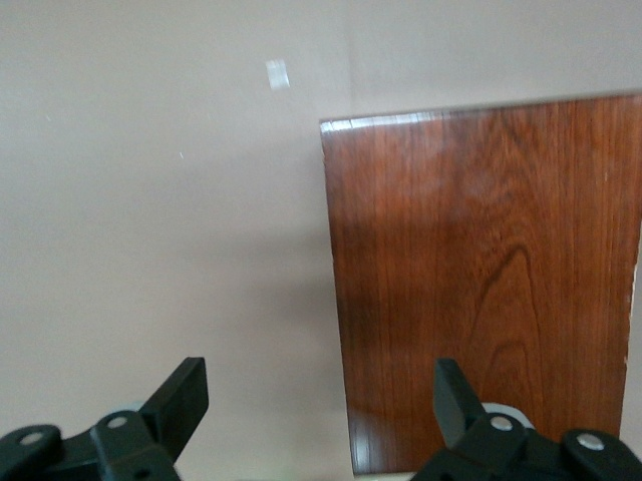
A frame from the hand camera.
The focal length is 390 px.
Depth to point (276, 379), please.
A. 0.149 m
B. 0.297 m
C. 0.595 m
C
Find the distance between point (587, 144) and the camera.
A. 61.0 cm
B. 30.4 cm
B
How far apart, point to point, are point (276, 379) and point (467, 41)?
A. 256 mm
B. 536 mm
B
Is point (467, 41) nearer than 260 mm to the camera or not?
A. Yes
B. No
B
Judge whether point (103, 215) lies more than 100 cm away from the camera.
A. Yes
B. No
B
